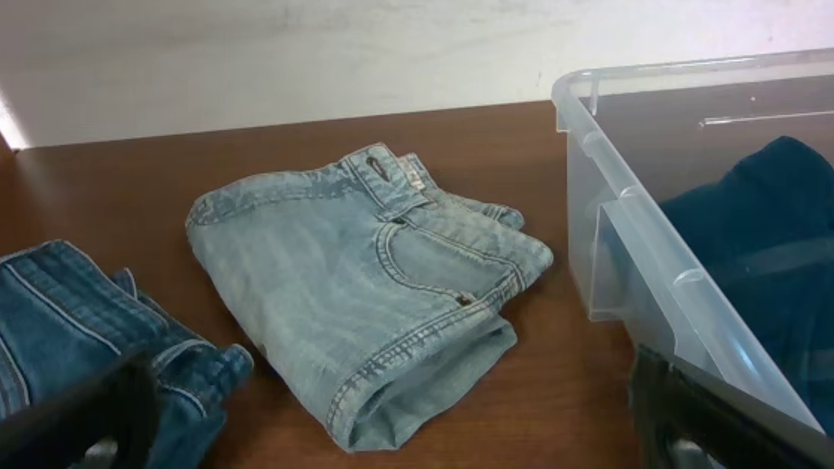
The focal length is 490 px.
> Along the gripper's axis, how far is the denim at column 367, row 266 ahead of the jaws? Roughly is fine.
~21 centimeters
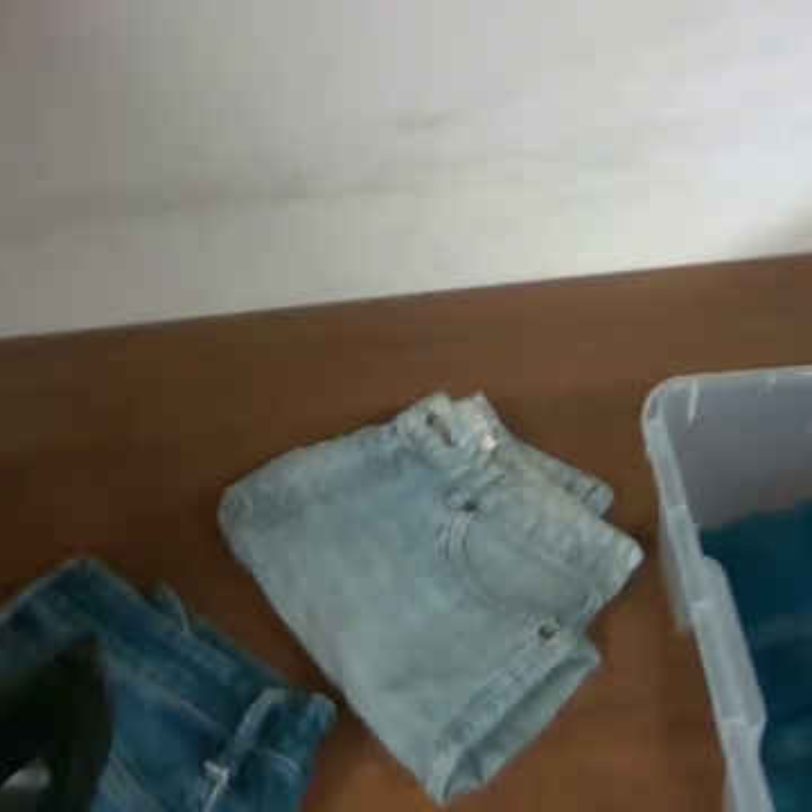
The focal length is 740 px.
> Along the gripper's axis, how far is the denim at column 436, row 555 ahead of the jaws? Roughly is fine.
~31 centimeters
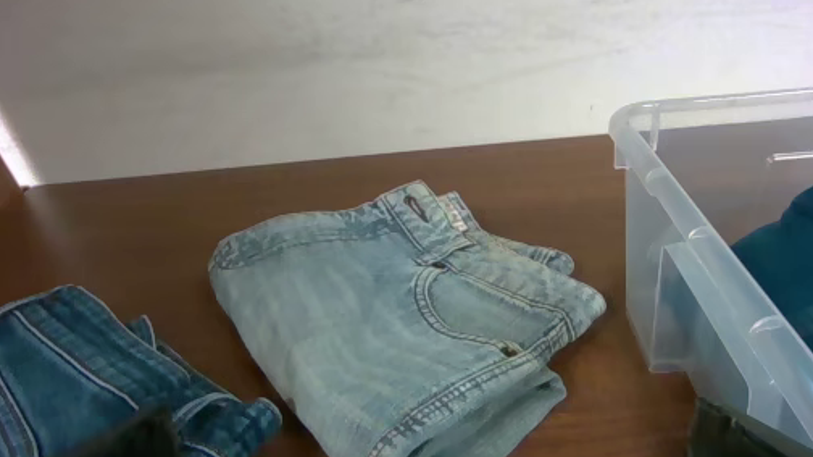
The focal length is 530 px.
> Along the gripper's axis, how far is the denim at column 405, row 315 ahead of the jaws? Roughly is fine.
~21 centimeters
